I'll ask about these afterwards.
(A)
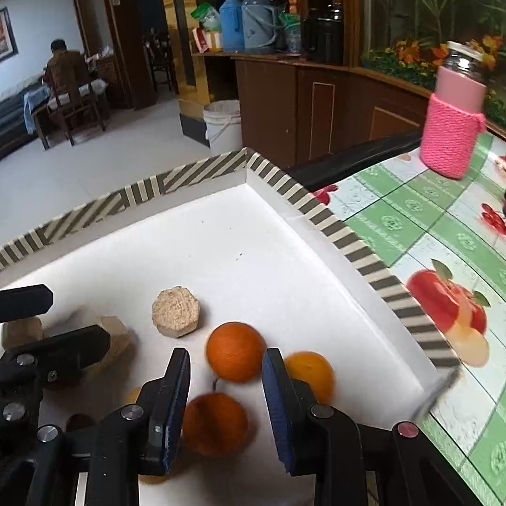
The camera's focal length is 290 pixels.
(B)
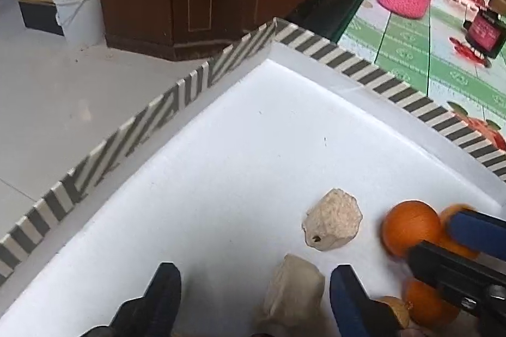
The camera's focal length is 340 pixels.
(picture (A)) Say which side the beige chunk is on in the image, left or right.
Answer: left
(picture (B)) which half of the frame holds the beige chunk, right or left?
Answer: right
